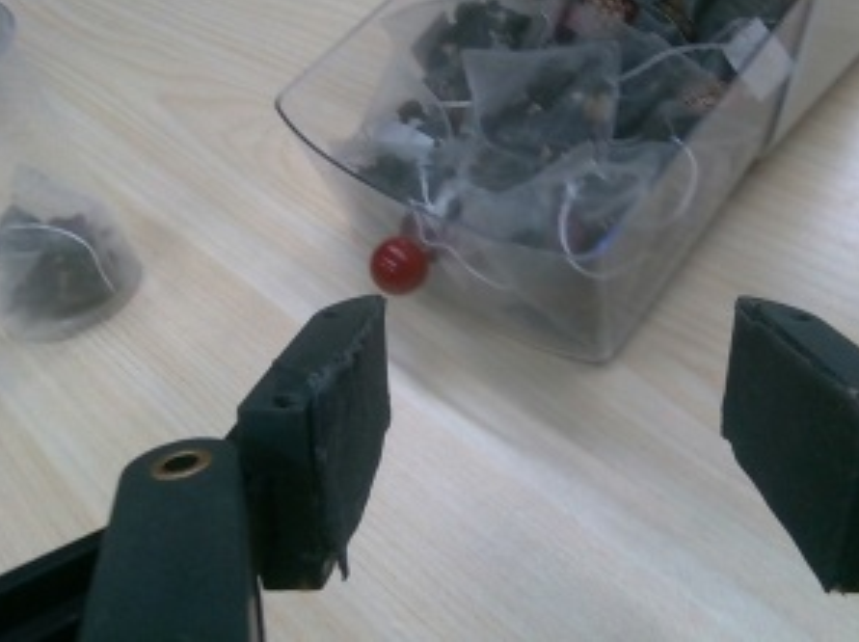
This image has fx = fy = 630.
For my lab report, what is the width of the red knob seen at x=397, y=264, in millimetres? ~17mm
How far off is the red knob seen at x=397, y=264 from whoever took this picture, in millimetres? ~182mm
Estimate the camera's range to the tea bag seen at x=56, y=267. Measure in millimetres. ~204mm
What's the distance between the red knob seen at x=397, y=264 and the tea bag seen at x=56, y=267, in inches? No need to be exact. ~5in
